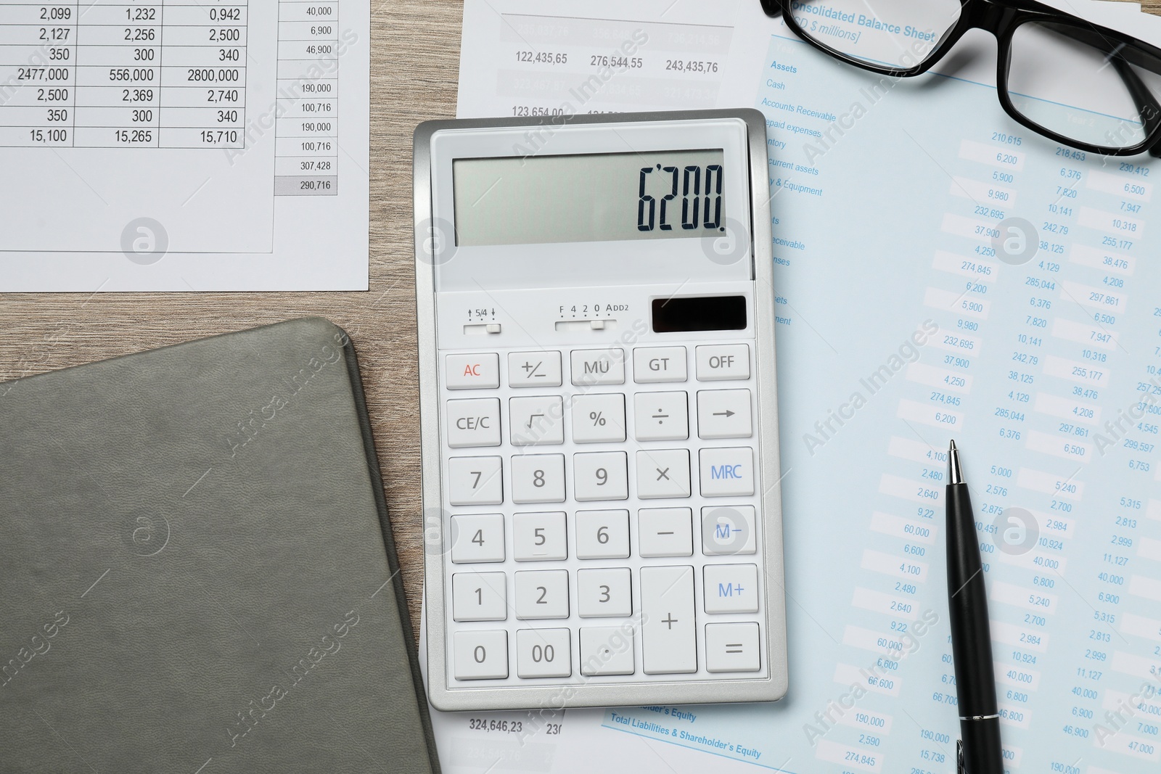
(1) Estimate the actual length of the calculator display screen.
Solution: Roughly 8.1 centimeters.
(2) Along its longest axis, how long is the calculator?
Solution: Best guess, 17.4 centimeters.
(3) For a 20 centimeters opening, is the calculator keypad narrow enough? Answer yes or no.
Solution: Yes.
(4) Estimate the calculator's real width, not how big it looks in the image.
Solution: Around 10.3 centimeters, I'd say.
